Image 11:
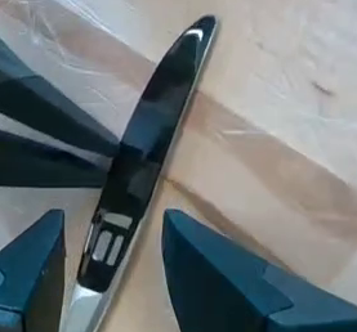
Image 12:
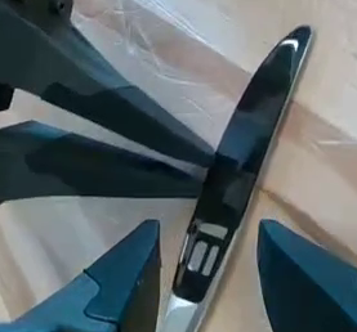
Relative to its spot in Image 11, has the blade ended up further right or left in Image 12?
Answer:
right
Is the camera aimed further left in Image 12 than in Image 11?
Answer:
yes
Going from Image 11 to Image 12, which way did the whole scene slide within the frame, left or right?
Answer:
right
